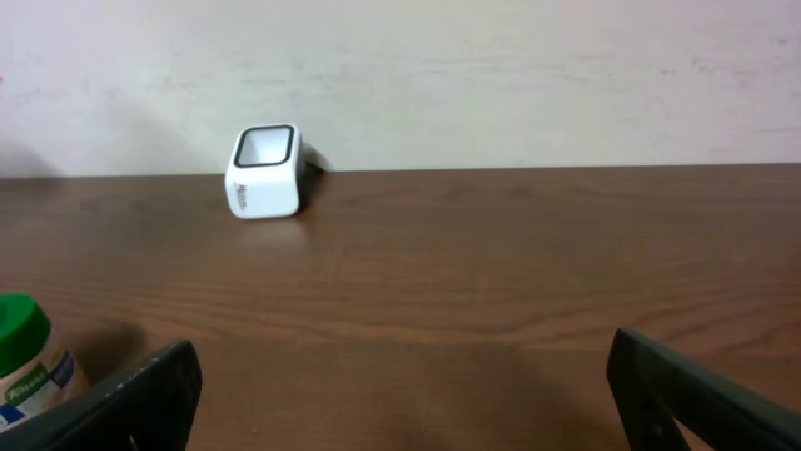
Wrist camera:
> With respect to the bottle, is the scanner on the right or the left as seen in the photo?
right
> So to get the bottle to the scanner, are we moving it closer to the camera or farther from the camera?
farther
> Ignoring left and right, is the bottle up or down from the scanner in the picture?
down
